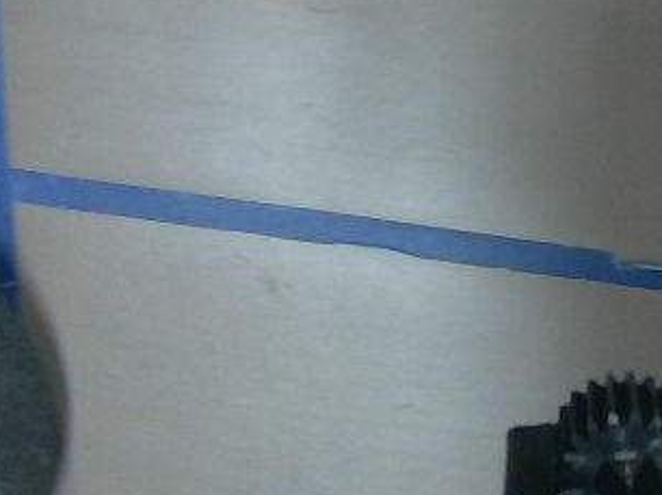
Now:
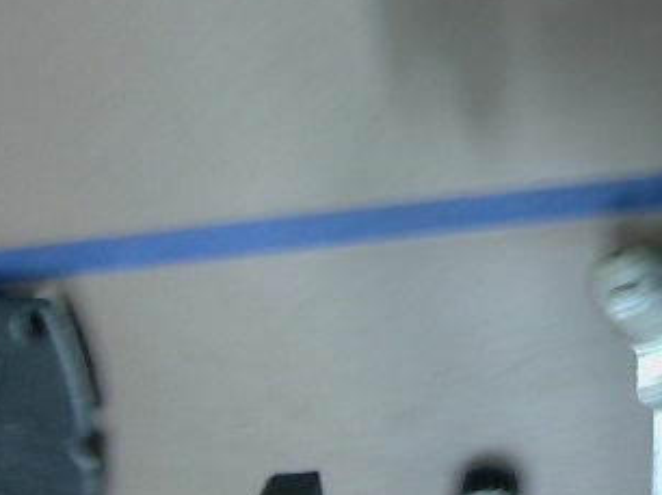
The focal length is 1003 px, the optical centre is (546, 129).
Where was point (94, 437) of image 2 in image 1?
out of view
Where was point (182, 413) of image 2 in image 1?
out of view
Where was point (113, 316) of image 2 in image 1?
out of view
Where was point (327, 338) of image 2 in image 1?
out of view
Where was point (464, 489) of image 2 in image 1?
out of view
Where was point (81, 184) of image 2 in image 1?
out of view
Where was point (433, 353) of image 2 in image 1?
out of view
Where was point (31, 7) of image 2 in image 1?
out of view
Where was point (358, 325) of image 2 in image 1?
out of view
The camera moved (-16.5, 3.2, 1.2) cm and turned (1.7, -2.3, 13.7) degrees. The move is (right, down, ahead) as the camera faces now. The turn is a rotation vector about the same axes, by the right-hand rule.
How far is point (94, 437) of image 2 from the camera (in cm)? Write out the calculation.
Same point in image 1: out of view, so can't triangulate
Estimated depth ~ 29.6 cm
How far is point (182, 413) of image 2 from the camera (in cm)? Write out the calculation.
Same point in image 1: out of view, so can't triangulate
Estimated depth ~ 29.8 cm
